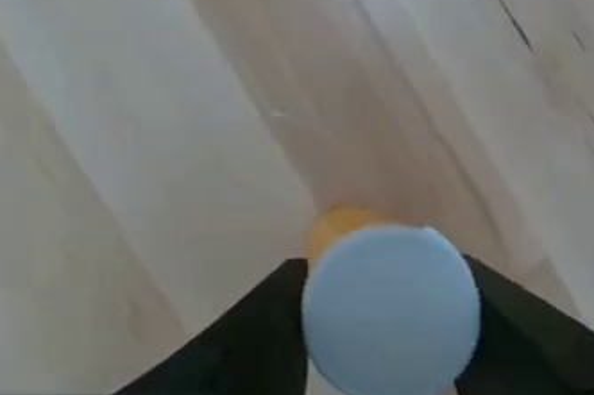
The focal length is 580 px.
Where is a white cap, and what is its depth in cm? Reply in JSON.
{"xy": [390, 302], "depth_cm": 7.9}
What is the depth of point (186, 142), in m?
0.139
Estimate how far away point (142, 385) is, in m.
0.062
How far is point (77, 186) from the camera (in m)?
0.138
